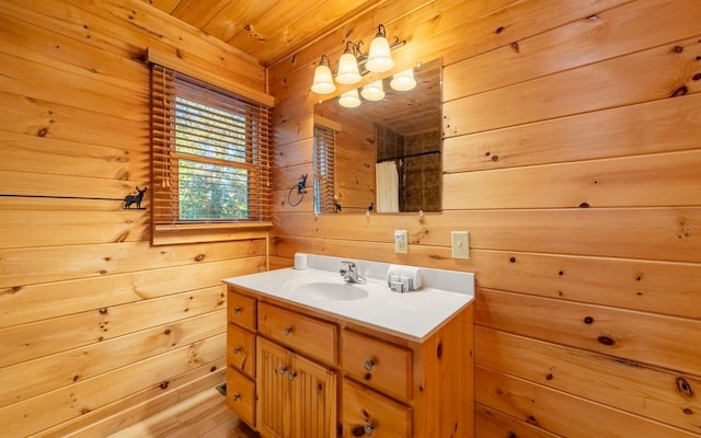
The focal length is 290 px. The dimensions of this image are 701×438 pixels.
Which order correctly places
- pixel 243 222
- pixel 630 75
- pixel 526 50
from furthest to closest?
pixel 243 222, pixel 526 50, pixel 630 75

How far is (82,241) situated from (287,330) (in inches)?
44.2

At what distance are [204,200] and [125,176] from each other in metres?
0.42

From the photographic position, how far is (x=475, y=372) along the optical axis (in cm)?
126

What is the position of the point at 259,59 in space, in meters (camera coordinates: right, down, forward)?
(-0.68, -1.18, 2.16)

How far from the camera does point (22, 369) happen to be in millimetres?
1291

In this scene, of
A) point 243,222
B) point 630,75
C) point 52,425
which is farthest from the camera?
point 243,222

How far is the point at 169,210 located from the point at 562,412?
207 centimetres

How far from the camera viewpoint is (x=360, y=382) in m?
1.02

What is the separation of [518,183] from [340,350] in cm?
95

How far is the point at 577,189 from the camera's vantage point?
41.1 inches

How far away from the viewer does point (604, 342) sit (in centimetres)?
100

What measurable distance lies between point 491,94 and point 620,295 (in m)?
0.87

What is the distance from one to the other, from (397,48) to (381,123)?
369 millimetres

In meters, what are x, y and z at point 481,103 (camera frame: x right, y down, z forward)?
(0.56, -0.49, 1.25)

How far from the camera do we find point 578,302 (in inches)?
41.1

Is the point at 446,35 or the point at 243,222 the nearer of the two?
the point at 446,35

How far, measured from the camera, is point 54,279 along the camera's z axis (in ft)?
4.50

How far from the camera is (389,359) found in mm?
930

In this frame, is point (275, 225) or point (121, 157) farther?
point (275, 225)

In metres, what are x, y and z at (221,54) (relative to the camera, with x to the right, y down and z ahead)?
(-0.87, -1.11, 1.98)

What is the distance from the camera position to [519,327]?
1160 millimetres
